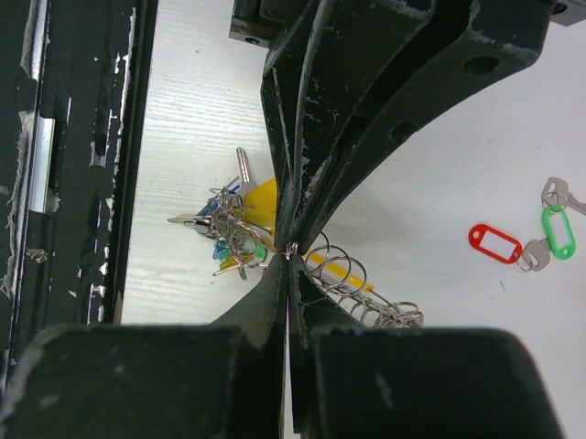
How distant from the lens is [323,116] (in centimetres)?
10.4

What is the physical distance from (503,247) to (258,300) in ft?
0.893

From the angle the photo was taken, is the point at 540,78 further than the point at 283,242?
Yes

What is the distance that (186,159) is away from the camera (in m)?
0.270

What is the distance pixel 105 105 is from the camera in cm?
26.2

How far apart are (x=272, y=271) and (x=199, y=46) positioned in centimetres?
22.1

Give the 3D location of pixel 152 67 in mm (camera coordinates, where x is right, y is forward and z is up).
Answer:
(-106, 267, 116)

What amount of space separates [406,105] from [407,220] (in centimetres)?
20.2

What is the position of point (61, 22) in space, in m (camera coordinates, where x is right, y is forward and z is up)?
(-0.167, 0.256, 0.144)

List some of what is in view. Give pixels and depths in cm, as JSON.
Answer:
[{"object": "keys", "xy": [495, 243], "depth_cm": 29.5}]

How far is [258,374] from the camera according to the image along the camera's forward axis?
0.159 ft

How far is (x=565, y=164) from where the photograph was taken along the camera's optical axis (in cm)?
30.3

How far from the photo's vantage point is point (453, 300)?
294mm

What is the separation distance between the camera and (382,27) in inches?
2.84

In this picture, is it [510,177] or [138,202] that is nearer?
[138,202]

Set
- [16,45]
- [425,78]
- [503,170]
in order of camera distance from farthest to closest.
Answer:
1. [503,170]
2. [16,45]
3. [425,78]

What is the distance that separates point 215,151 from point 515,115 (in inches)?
9.85

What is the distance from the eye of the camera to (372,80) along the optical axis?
8.9 centimetres
